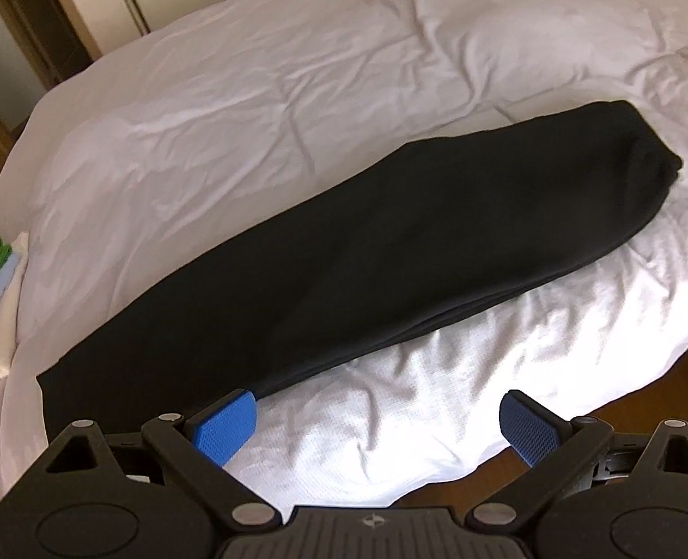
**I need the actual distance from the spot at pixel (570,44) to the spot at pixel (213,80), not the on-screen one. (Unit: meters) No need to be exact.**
About 0.72 m, straight-line.

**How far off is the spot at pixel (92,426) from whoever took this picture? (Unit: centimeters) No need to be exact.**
Roughly 8 cm.

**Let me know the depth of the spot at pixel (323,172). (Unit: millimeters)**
It's roughly 569 mm from the lens.

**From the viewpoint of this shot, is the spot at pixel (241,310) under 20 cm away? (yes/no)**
No.

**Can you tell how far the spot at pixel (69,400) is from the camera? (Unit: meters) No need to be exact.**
Depth: 0.41 m.

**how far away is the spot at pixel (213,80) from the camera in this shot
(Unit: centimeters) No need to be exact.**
Somewhere near 77 cm.

